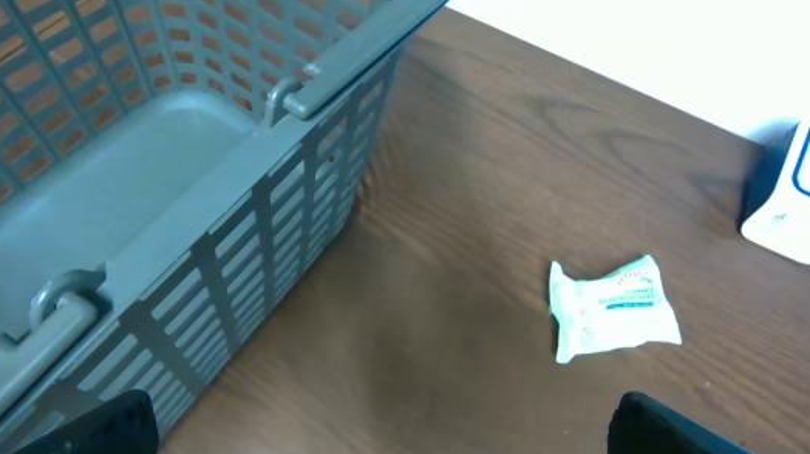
Q: Estimate depth: the packet. Use a full sentence.
A: The packet has a depth from the camera of 0.431 m.
Q: Estimate depth: the grey basket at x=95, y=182. Use a full sentence.
A: The grey basket has a depth from the camera of 0.447 m.
Q: left or right to line up w/ the grey basket? Use a full sentence.
A: With respect to the fingers, the grey basket is located on the left.
Q: How far left or right should I steer the arm to line up with the packet? Use a full sentence.
A: The off-center distance of the packet from the gripper centerline is 0.202 m to the right.
